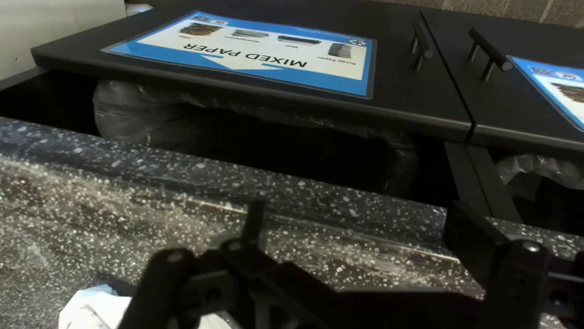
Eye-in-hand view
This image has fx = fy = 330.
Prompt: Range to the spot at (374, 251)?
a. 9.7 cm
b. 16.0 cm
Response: b.

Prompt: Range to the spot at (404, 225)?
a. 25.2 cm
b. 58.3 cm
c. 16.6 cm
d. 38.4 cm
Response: c.

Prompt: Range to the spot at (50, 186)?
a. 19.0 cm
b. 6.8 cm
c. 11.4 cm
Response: a.

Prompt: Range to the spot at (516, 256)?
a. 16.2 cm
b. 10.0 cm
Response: b.

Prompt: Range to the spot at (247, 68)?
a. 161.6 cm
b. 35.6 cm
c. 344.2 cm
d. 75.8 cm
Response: b.

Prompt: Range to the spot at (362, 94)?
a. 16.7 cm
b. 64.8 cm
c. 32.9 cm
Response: c.

